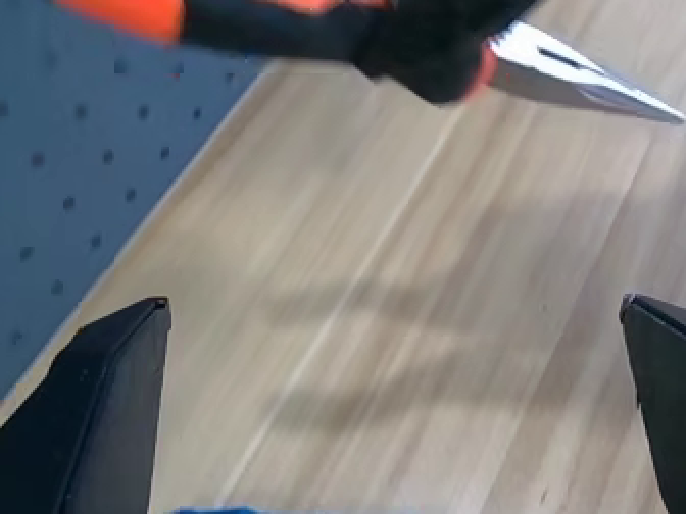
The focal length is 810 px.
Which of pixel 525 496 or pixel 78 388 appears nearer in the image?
pixel 78 388

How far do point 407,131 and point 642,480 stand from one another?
0.176 metres

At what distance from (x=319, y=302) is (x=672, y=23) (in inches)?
8.36

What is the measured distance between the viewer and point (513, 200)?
0.319m

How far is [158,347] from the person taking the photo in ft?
0.405

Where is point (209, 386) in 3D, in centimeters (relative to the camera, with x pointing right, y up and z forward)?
(-5.0, -4.9, 29.9)

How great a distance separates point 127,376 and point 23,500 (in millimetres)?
28

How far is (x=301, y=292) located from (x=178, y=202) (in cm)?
7.5

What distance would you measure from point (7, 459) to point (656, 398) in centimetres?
8.8

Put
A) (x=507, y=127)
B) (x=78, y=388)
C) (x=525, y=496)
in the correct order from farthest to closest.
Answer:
(x=507, y=127)
(x=525, y=496)
(x=78, y=388)

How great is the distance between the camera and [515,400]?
27.0cm

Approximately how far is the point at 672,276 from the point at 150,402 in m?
0.225

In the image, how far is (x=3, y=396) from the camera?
11.51 inches

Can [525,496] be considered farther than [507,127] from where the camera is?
No

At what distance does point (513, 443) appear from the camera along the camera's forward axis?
262 mm

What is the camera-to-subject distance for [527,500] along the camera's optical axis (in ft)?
0.820

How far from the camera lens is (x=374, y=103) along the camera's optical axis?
365 mm

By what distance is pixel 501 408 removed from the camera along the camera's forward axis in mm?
270

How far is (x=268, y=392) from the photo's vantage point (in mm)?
293

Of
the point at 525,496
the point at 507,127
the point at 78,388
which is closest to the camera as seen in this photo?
the point at 78,388

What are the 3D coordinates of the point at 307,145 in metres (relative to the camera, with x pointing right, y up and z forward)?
(-0.015, 0.048, 0.357)

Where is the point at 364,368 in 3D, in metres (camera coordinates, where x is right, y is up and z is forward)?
(0.008, -0.041, 0.290)
